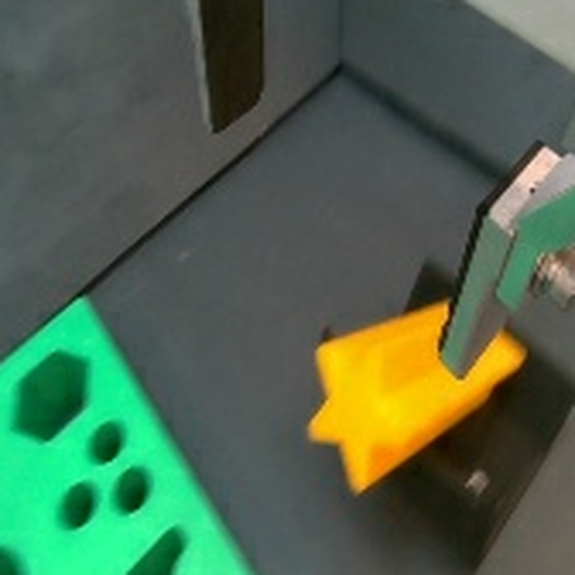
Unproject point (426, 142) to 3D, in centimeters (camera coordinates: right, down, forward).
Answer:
(12.8, -10.0, 49.5)

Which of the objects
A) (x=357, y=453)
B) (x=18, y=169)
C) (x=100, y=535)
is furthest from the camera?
(x=18, y=169)

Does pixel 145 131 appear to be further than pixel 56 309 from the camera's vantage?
Yes

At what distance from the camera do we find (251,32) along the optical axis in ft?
0.503

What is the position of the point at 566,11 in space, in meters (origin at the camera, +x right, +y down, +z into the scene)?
(0.034, -0.025, 0.064)

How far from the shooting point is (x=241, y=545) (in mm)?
334

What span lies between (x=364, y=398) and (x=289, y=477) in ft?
0.436

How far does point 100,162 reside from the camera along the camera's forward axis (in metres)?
0.455

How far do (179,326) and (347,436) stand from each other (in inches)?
8.40

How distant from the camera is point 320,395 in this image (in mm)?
380

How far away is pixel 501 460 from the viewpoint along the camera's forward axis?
13.11 inches

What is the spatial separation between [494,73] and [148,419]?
35.4 centimetres

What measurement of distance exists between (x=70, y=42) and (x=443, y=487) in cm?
38.5

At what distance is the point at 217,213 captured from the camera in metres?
0.483

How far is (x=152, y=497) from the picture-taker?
30.4 cm

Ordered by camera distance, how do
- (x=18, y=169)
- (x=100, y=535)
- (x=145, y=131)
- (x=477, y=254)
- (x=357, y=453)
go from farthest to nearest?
(x=145, y=131) > (x=18, y=169) > (x=100, y=535) > (x=357, y=453) > (x=477, y=254)

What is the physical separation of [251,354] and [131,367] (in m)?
0.093

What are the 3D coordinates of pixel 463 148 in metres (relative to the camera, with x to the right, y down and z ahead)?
(0.157, -0.093, 0.477)

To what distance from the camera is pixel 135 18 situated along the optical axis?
1.535 ft

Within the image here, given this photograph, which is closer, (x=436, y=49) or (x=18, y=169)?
(x=18, y=169)

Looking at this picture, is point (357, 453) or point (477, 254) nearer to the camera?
point (477, 254)

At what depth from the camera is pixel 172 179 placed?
18.88 inches

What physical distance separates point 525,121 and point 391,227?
0.129 metres
